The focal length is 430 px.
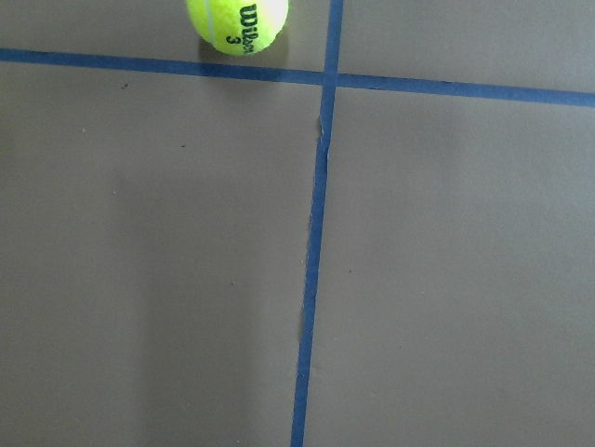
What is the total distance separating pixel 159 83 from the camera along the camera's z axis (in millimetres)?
338

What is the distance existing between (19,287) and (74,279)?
0.153 ft

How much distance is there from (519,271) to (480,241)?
39 mm

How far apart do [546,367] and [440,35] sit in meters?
0.273

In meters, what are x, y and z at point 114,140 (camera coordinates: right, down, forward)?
(-0.146, -0.065, 0.342)

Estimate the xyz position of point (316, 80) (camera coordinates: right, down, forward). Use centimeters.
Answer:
(1.4, -11.0, 33.3)

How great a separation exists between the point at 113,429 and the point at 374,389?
0.217 meters

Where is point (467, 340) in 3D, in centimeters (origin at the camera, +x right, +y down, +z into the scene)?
(13.4, 9.4, 34.2)

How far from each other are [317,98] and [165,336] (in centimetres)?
22.6

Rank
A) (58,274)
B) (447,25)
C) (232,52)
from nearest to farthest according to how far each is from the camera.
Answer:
(232,52), (447,25), (58,274)

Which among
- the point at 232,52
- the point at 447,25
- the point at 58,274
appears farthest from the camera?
the point at 58,274

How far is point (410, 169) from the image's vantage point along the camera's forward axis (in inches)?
13.20

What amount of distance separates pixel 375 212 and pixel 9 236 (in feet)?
0.971

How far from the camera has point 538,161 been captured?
1.089ft

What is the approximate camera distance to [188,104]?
13.31 inches

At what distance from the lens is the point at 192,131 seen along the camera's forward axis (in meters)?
0.339

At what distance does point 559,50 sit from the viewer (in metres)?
0.326

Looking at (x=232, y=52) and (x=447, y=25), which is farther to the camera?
(x=447, y=25)

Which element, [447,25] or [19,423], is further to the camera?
[19,423]

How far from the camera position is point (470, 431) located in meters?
0.346

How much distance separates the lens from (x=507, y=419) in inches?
13.56

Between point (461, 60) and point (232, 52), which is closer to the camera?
point (232, 52)

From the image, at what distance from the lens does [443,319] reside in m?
0.341
